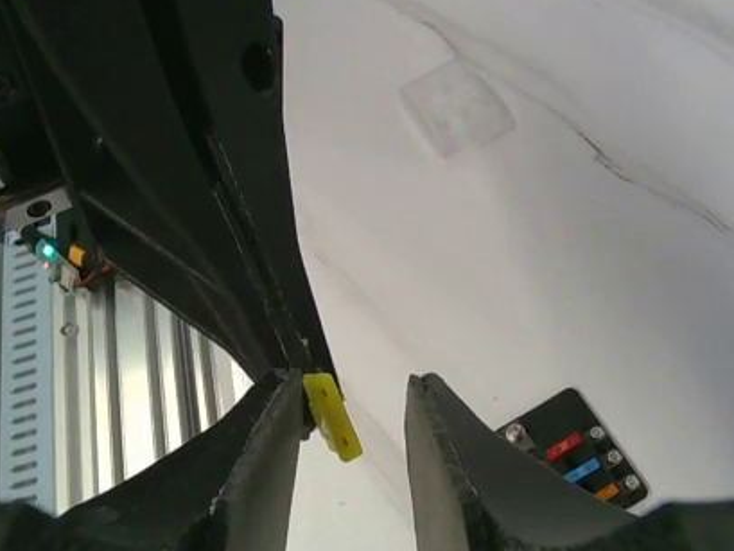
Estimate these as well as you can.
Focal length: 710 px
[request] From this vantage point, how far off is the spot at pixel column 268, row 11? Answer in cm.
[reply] 14.2 cm
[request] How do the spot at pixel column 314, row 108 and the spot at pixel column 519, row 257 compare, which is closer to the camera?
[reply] the spot at pixel column 519, row 257
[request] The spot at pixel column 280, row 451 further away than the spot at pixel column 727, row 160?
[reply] no
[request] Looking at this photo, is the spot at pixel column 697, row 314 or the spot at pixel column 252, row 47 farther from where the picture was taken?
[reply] the spot at pixel column 697, row 314
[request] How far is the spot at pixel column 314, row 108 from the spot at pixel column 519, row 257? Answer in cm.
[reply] 19.9 cm
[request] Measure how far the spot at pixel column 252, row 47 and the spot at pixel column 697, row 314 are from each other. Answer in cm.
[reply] 34.5 cm
